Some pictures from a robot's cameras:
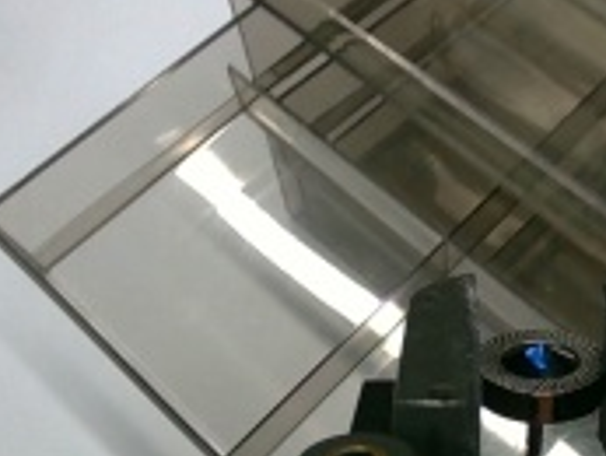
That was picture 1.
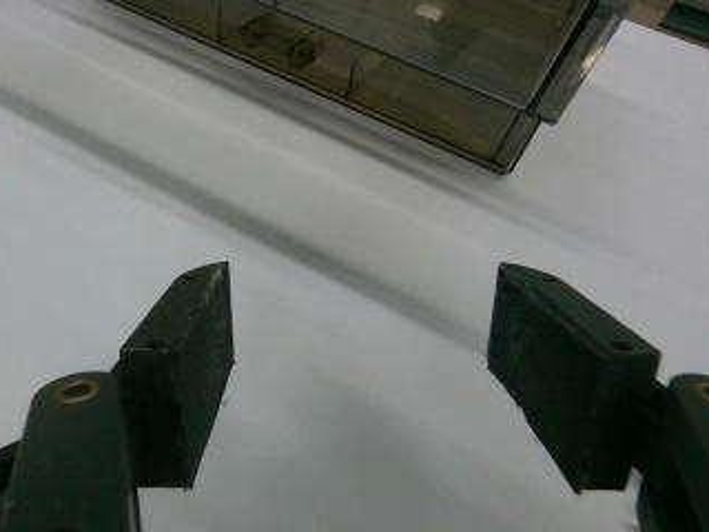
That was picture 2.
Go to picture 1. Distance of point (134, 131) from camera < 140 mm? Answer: no
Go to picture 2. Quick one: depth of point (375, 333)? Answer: 149 mm
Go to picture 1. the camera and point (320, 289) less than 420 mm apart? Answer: yes
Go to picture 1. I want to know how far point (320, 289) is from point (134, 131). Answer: 93 mm
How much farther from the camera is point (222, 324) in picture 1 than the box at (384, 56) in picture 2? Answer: 59 mm
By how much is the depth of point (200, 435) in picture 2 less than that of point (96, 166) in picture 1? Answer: 112 mm
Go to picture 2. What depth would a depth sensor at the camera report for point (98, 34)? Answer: 220 mm
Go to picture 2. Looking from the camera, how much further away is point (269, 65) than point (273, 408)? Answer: 97 mm
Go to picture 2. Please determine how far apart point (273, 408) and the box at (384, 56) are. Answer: 148 mm
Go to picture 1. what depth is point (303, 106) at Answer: 206 mm
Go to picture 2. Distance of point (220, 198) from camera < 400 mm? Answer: yes
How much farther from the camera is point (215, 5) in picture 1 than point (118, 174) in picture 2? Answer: 168 mm
